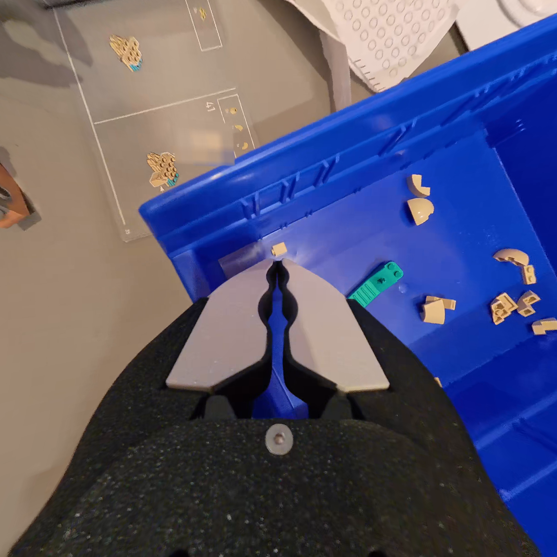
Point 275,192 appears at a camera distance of 125 mm.
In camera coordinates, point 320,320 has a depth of 85 mm.
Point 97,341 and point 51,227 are 95 mm apart.
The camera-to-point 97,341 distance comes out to 182 mm.
